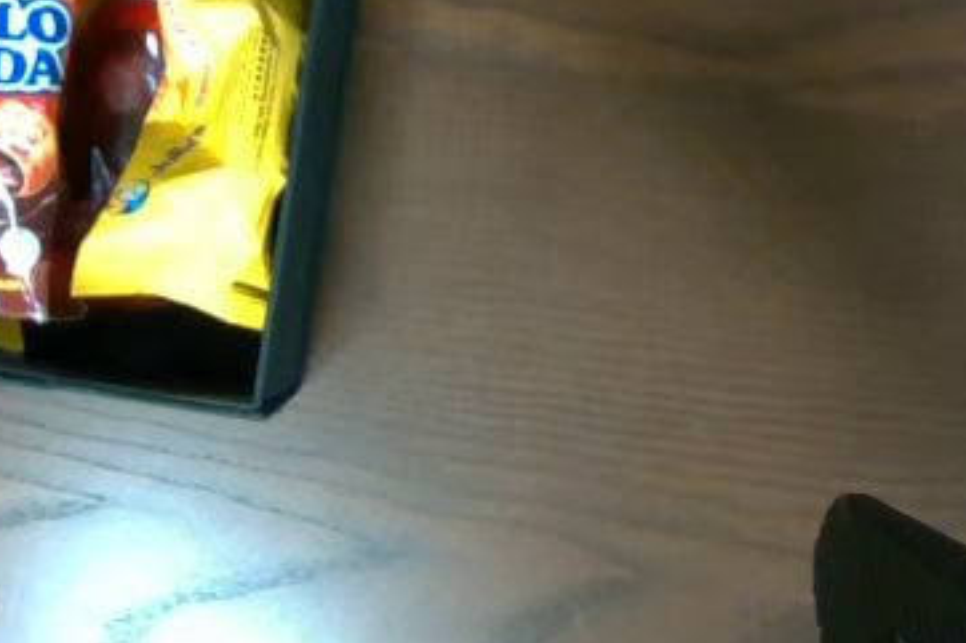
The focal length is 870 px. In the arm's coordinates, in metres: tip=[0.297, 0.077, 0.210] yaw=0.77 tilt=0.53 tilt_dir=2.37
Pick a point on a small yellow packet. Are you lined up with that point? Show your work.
Small yellow packet: at (177, 244)
Going straight down, the gripper lands at: (394, 409)
Error right in the image ≈ -0.057 m
Error up in the image ≈ 0.050 m
Image right, in the arm's axes = (cos(yaw), sin(yaw)) = (cos(0.77), sin(0.77)) = (0.718, 0.696)
Image up, in the arm's axes = (-sin(yaw), cos(yaw)) = (-0.696, 0.718)
Move = error right × image right + error up × image up = -0.057 × (0.718, 0.696) + 0.050 × (-0.696, 0.718) = (-0.076, -0.004) m
Goal = tip + move = (0.297, 0.077) + (-0.076, -0.004) = (0.221, 0.073) m
Length of the move = √((-0.076)² + (-0.004)²) = 0.076 m
Lined up (within 0.02 m)? 0.076 ≥ 0.02, so no
